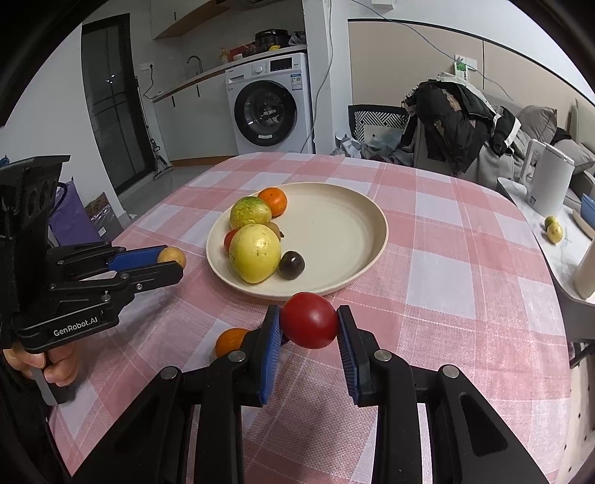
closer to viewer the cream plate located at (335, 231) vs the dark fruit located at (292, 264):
the dark fruit
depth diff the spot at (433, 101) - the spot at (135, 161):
-117.2cm
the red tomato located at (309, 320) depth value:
11.1cm
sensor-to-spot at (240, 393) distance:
6.4cm
